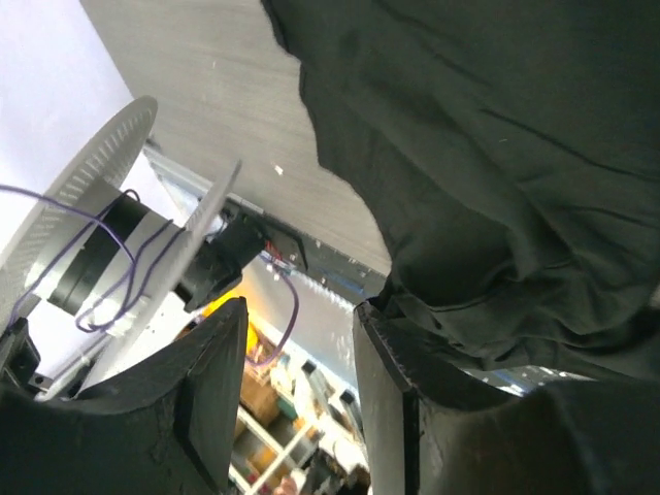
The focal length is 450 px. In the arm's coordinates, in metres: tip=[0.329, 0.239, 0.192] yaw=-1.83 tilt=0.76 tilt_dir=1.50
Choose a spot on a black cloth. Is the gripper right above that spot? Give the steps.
Black cloth: pixel (505, 112)
Where the gripper would land: (521, 92)
Offset right in the image ≈ -0.002 m
Offset up in the image ≈ -0.012 m
Image right, in the arm's axes = (cos(yaw), sin(yaw)) = (cos(-1.83), sin(-1.83)) = (-0.256, -0.967)
Image up, in the arm's axes = (-sin(yaw), cos(yaw)) = (0.967, -0.256)
Move = offset right × image right + offset up × image up = -0.002 × (-0.256, -0.967) + (-0.012) × (0.967, -0.256) = (-0.011, 0.005) m
New position = tip + move = (0.329, 0.239) + (-0.011, 0.005) = (0.318, 0.244) m
Distance to move = √((-0.011)² + 0.005²) = 0.012 m
Lined up (within 0.02 m)? 0.012 < 0.02, so yes
